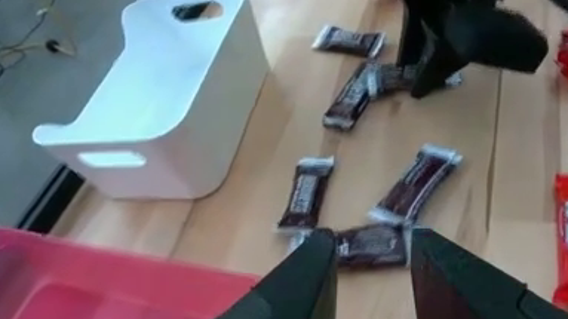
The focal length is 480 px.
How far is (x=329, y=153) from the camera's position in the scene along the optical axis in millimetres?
387

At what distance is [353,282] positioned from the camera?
12.07 inches

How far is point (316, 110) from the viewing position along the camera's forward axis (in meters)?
0.43

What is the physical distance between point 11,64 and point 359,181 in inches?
114.17

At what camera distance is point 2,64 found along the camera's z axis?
2797 mm

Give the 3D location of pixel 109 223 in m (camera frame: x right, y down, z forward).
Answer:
(-0.146, 0.054, 0.418)

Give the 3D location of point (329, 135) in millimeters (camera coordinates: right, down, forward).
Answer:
(39, -20, 400)

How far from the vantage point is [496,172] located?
323 mm

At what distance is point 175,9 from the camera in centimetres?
49.7

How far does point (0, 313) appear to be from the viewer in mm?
379

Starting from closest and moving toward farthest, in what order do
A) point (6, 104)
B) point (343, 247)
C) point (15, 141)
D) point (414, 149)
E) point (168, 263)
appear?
point (168, 263) → point (343, 247) → point (414, 149) → point (15, 141) → point (6, 104)

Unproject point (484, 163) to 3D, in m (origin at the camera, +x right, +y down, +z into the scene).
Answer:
(0.143, 0.003, 0.331)

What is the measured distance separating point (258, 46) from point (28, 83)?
2.46 meters

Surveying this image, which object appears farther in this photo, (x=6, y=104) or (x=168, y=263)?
(x=6, y=104)

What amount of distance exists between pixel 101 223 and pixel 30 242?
7.9 cm

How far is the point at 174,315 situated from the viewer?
1.098 feet

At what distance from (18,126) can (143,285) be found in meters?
2.29

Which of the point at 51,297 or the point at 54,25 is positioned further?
the point at 54,25

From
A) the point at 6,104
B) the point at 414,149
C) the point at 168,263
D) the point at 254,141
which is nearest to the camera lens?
the point at 168,263

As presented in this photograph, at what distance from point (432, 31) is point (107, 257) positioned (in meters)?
0.27

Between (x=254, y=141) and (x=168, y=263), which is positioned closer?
(x=168, y=263)

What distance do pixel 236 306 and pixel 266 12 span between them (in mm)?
531

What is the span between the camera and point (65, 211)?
44.8cm
